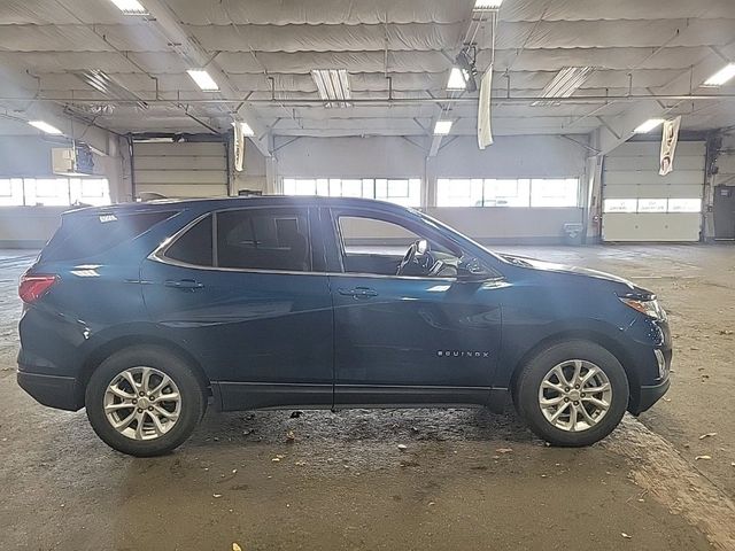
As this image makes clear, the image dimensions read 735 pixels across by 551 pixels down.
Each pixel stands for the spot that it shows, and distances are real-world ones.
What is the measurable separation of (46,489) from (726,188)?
83.5 feet

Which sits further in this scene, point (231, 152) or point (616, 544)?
point (231, 152)

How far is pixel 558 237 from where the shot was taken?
21.6 m

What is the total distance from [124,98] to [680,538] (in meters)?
16.2

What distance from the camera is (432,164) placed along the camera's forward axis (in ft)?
69.4

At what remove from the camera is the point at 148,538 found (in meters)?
2.36

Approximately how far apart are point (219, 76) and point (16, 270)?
6.94 metres

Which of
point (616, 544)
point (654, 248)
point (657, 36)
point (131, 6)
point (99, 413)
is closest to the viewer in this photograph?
point (616, 544)

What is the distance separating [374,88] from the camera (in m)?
13.8

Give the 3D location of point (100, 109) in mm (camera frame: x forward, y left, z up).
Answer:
(16922, 8359, 5195)

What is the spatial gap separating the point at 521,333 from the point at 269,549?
1750 mm

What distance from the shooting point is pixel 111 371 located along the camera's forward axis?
9.95ft

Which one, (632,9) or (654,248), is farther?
(654,248)

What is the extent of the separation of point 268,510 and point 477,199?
66.0 feet

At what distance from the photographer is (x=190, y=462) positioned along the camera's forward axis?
121 inches

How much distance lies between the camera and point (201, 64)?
10844mm

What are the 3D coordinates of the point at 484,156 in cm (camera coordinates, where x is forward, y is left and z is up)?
(2120, -457, 466)

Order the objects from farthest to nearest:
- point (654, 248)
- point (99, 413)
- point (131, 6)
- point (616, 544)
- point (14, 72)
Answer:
point (654, 248) > point (14, 72) > point (131, 6) > point (99, 413) > point (616, 544)

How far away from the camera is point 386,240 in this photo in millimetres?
21078

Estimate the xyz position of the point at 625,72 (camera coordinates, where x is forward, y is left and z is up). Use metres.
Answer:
(13.04, -6.22, 4.89)

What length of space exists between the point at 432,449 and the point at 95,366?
6.62 feet

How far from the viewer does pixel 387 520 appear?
2.49 metres
